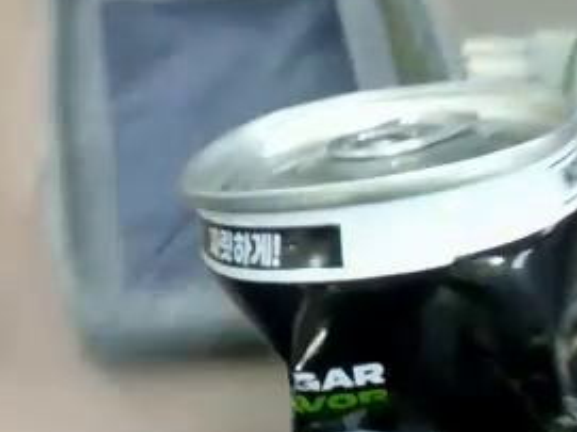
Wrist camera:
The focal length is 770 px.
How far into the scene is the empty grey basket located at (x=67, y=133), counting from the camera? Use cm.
~43.6 cm
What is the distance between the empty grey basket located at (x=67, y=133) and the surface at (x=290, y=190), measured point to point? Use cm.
~36.3 cm
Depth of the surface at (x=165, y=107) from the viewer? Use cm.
~48.1 cm
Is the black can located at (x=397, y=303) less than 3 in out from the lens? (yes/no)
no
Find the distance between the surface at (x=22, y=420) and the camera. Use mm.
~389 mm
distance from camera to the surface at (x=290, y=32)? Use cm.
~52.3 cm
